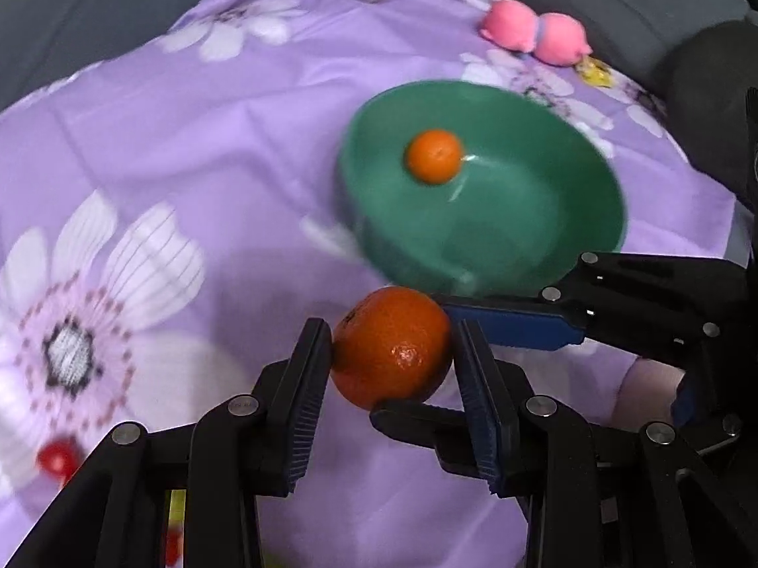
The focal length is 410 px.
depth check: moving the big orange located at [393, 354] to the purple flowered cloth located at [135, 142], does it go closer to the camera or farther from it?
Farther
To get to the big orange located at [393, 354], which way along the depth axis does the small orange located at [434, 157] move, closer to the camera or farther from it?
Closer
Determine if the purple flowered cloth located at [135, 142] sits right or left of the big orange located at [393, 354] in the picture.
Left
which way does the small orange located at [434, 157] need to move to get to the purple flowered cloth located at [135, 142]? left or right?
Left
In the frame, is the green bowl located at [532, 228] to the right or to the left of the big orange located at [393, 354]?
Right
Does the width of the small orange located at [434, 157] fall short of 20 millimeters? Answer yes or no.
No
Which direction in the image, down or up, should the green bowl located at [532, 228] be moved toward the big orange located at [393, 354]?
Down
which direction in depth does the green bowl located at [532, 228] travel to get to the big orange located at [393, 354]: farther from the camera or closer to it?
Closer
